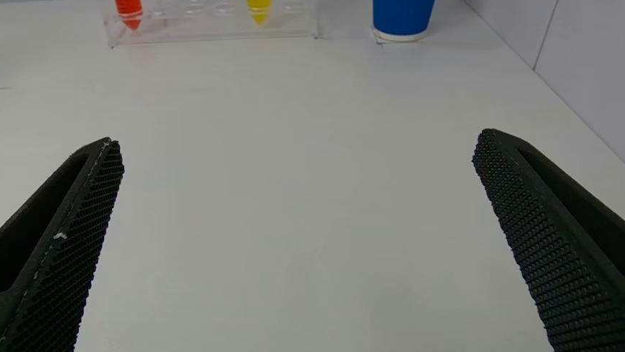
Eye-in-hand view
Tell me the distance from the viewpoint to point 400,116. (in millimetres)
403mm.

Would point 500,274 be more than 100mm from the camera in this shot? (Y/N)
Y.

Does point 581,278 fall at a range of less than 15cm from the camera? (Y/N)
Y.

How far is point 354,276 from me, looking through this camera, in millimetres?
271mm.

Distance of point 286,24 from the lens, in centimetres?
53.7cm.

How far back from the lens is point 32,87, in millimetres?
434mm.

